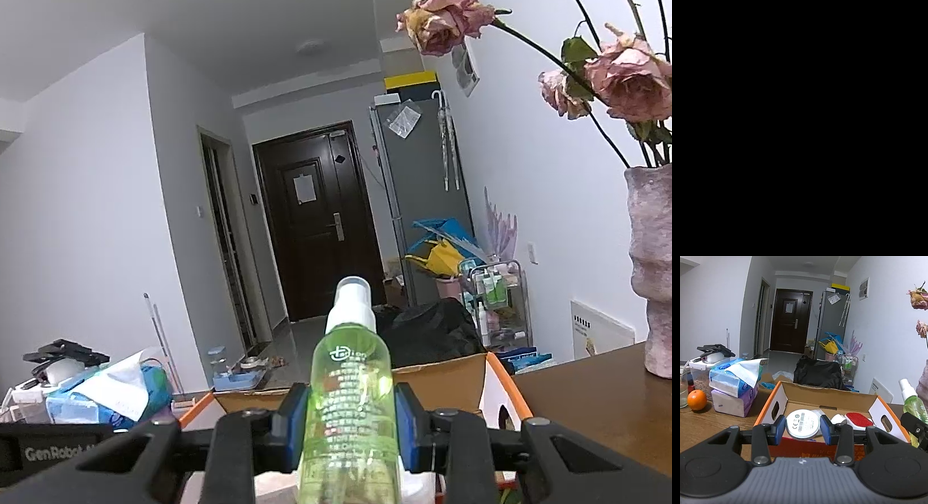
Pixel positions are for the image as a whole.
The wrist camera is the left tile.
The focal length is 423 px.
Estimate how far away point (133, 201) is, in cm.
247.9
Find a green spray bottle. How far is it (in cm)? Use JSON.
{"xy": [350, 417], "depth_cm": 11.5}
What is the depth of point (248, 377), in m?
2.73
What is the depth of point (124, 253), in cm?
253.2
